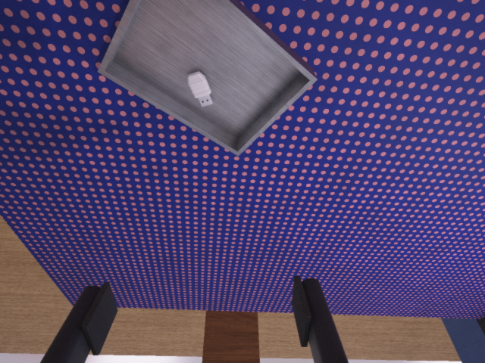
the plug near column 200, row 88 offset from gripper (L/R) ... left: 22 mm
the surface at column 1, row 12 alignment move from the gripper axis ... left: 187 mm / up: 98 mm
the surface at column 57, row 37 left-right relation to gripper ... left
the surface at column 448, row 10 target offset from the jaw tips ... right: 198 mm / up: 99 mm / forward: 212 mm
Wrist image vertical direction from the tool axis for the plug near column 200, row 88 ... up
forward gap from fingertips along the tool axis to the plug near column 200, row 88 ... 228 mm
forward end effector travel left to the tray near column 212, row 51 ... 225 mm
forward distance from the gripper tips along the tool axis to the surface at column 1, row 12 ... 221 mm
